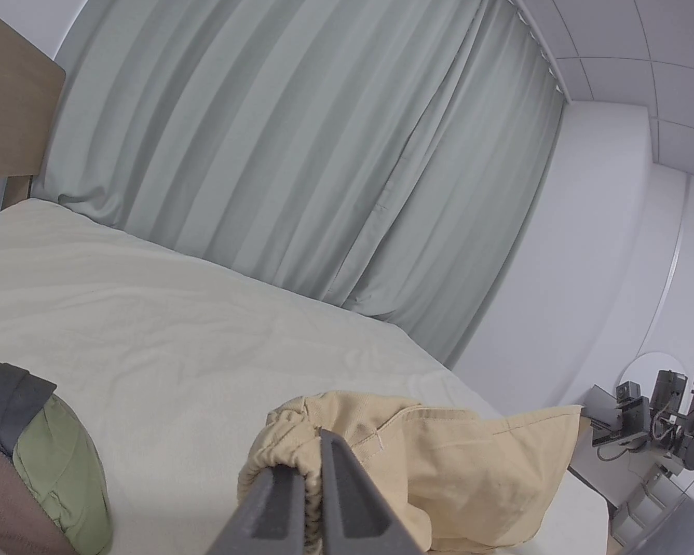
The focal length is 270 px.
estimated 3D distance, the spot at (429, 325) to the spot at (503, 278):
775 mm
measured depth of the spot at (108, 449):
182 mm
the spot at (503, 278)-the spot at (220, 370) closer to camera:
the spot at (220, 370)
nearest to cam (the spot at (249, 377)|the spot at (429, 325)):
the spot at (249, 377)
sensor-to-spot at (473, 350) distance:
2017 mm
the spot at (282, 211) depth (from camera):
1130 mm
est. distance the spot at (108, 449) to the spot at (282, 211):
1060 mm
